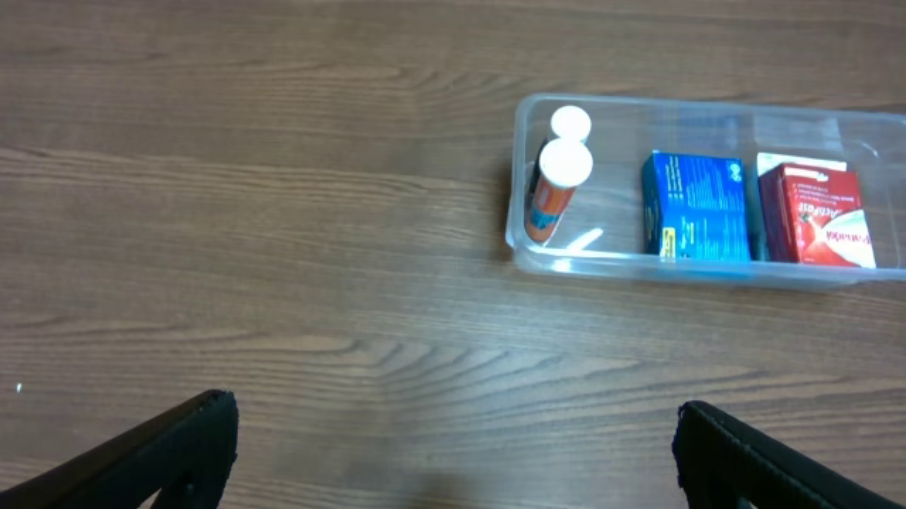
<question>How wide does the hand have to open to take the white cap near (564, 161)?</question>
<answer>1.3 in</answer>
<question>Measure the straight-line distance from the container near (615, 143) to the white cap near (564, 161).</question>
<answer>5.6 in</answer>
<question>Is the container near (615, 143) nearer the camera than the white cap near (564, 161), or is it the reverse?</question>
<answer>The white cap</answer>
